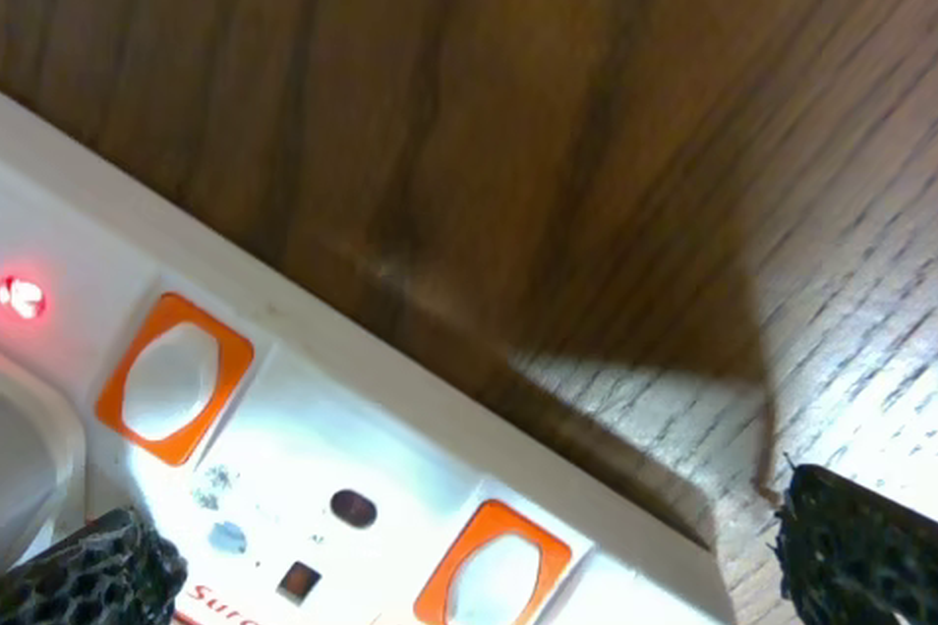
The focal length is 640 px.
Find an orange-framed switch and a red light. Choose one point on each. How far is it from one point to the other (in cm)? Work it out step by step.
Orange-framed switch: pixel (172, 386), depth ≈ 8.7 cm
Red light: pixel (22, 297), depth ≈ 8.6 cm
Gap in the image plane ≈ 2.3 cm
Depth gap = 8.7 - 8.6 = 0.1 cm
Total distance = sqrt(gap in the image plane^2 + depth gap^2) = sqrt(2.3^2 + 0.1^2) = 2.3 cm
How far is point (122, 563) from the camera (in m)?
0.090
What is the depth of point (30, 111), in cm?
9.8
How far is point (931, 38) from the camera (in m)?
0.076
